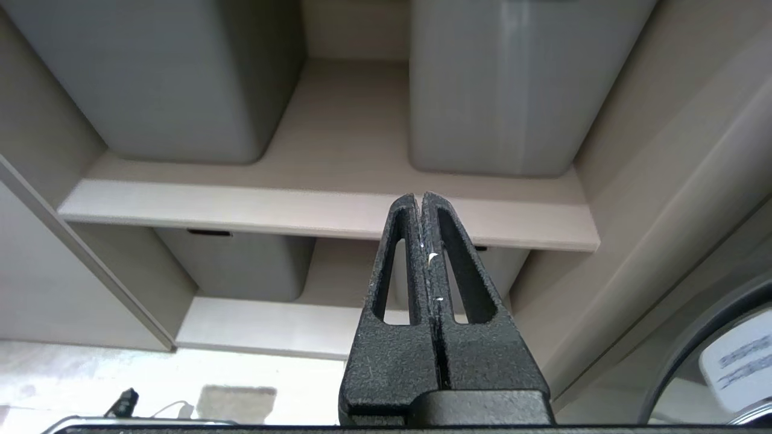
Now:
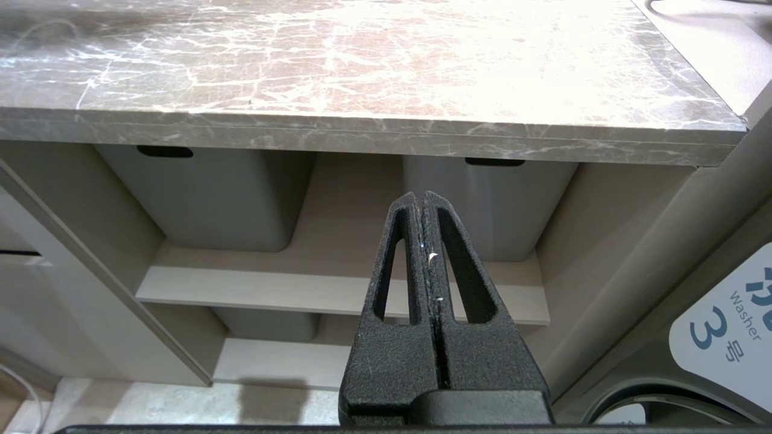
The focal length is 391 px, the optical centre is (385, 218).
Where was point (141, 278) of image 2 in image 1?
[68, 191]
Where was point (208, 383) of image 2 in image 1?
[171, 348]
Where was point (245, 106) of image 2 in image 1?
out of view
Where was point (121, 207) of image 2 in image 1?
[32, 84]
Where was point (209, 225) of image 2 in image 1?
[156, 119]
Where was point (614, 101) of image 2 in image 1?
out of view
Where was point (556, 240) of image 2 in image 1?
[612, 134]
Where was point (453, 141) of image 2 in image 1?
out of view
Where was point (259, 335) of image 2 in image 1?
[234, 292]
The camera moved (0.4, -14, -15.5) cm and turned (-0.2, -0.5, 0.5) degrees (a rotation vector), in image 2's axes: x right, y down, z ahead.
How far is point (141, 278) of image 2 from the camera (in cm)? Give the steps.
Same point in image 1: (68, 191)
Lens distortion: small
Without the rotation = (68, 191) rotated by (0.2, 0.5, -0.5) degrees = (73, 193)
Disparity in y = 193 − 278 = -85 px
Pixels from centre = 193 − 218 = -25 px
Depth = (focal length × move down − pixels from centre × move ahead) ÷ disparity = (391 × (-14) − (-25) × (-15.5)) ÷ (-85) = (-5474 − 387.5) ÷ (-85) = -5861.5 ÷ (-85) = 69.0 cm
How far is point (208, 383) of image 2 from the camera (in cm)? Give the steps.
Same point in image 1: (171, 348)
Lens distortion: small
Without the rotation = (171, 348) rotated by (0.2, 0.5, -0.5) degrees = (177, 348)
Disparity in y = 348 − 383 = -35 px
Pixels from centre = 348 − 218 = 130 px
Depth = (focal length × move down − pixels from centre × move ahead) ÷ disparity = (391 × (-14) − 130 × (-15.5)) ÷ (-35) = (-5474 − (-2015)) ÷ (-35) = -3459 ÷ (-35) = 98.8 cm
